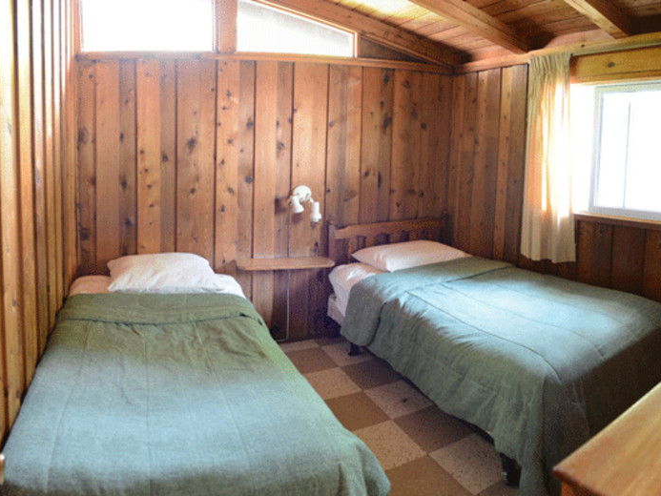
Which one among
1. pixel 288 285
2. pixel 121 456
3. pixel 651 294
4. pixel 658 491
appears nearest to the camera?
pixel 658 491

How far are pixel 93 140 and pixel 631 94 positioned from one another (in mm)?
3399

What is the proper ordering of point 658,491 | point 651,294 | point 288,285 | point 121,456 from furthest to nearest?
point 288,285 > point 651,294 > point 121,456 > point 658,491

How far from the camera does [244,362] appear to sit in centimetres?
206

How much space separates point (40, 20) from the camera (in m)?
2.24

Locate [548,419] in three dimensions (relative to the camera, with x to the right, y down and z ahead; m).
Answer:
(0.87, 0.68, 2.05)

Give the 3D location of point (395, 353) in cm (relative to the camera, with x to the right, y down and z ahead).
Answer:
(37, 60, 295)

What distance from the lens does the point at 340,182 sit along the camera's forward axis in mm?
3884

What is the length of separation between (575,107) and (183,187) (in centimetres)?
268

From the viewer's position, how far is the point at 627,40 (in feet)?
10.0

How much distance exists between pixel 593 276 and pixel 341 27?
2.46m

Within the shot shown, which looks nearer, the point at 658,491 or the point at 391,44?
the point at 658,491

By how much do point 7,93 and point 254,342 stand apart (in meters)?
1.31

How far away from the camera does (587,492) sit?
897mm

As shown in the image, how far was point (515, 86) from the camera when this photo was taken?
3.76 metres

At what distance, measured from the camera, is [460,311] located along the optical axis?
280 centimetres

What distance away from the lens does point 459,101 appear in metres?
4.19

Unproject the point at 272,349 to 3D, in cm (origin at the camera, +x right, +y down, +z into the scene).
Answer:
(-25, 44, 225)

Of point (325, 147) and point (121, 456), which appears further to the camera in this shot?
point (325, 147)

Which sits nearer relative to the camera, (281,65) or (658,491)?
(658,491)

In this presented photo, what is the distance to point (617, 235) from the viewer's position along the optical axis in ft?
10.8

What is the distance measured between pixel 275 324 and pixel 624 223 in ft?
7.93

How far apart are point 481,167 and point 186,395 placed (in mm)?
3051
